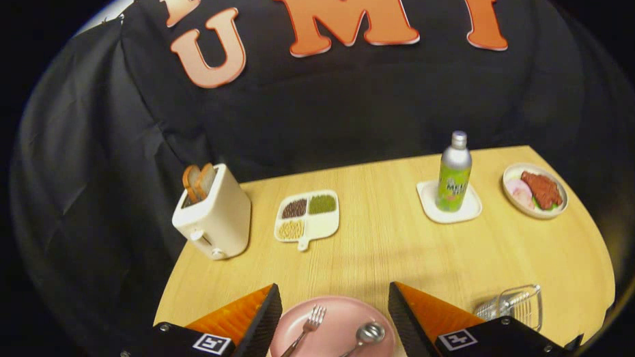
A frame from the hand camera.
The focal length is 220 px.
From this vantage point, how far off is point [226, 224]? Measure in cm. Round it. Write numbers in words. Forty-three centimetres.
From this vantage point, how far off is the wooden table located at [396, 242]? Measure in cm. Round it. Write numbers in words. Forty-one centimetres.
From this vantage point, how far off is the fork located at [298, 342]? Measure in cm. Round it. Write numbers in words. Twenty-seven centimetres.
